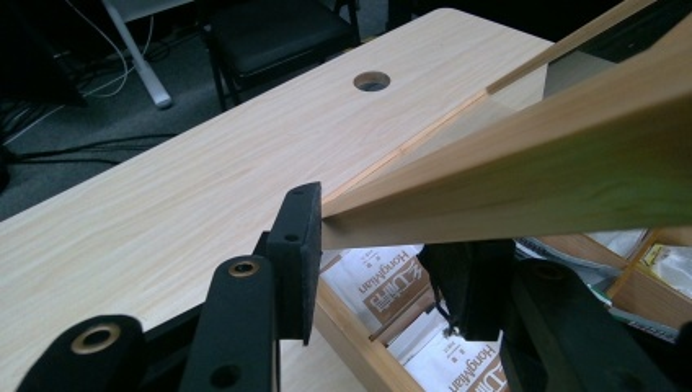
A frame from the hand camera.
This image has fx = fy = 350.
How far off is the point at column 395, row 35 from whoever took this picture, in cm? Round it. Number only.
56
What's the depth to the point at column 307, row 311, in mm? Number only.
81
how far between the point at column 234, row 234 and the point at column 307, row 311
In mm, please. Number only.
265
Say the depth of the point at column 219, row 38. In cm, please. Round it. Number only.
105
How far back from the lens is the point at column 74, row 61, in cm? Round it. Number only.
177
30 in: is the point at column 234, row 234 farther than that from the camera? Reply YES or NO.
NO.
